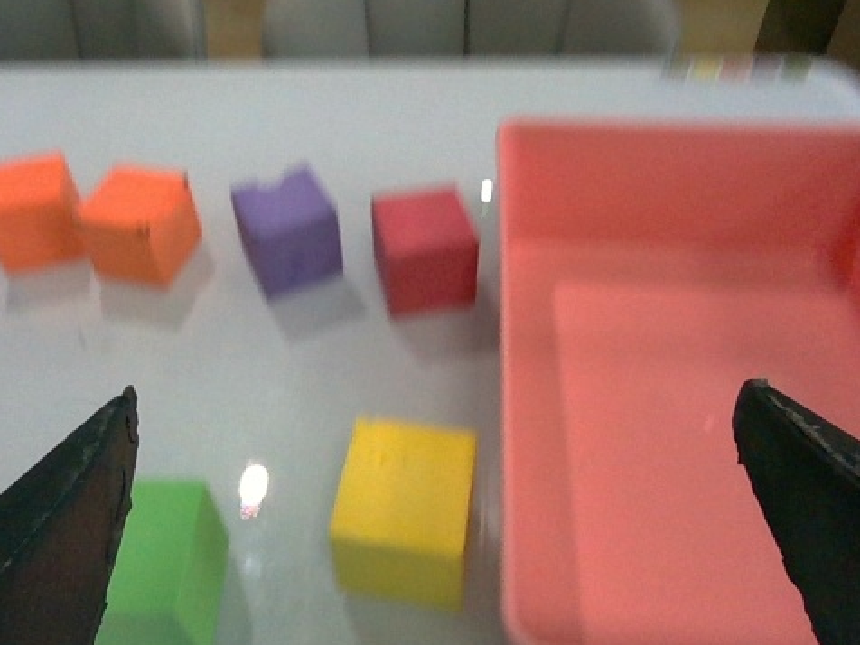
Measured across, the yellow cube at (401, 512) comes to 0.063 m.
